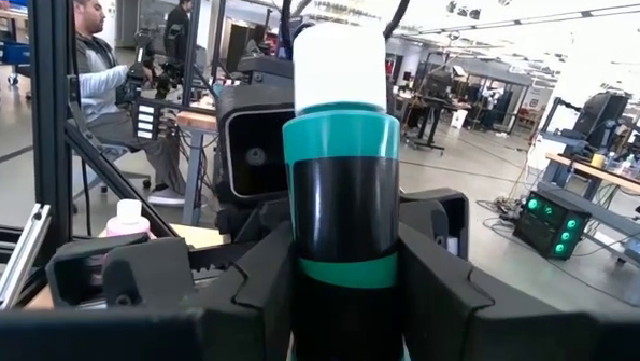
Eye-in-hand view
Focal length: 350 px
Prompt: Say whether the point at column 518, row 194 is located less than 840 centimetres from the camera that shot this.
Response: yes

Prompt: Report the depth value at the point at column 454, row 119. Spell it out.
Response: five hundred seventy-seven centimetres

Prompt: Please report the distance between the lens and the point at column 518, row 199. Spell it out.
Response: three hundred seventy-six centimetres

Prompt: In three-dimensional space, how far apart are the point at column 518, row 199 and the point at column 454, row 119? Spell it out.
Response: two hundred thirty-five centimetres

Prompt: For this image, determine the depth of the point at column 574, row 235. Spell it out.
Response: three hundred three centimetres

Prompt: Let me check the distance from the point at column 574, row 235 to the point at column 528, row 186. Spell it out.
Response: eighty-nine centimetres

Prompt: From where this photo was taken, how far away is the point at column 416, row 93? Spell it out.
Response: five hundred forty-seven centimetres

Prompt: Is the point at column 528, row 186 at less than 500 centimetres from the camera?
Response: yes

